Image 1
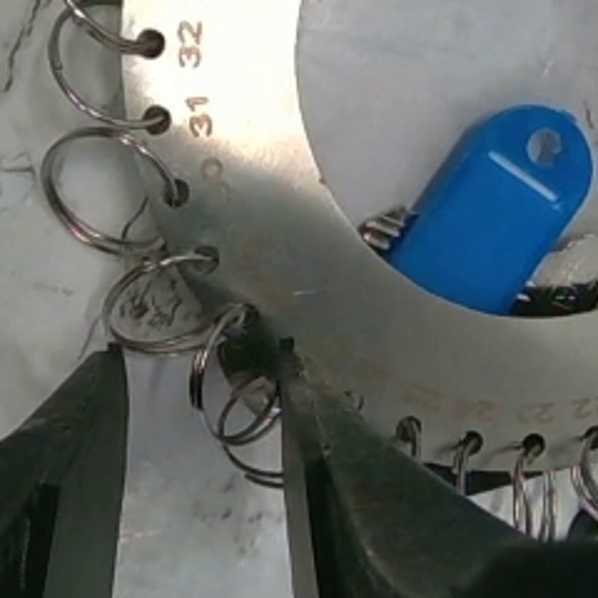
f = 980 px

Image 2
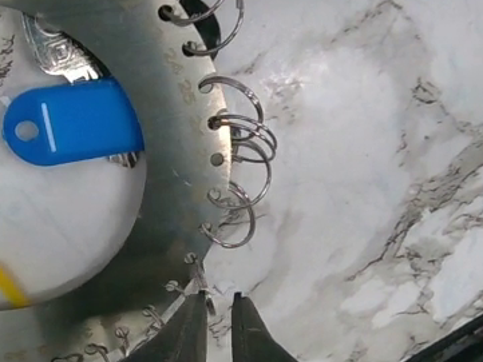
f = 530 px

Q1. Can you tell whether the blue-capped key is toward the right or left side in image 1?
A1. Right.

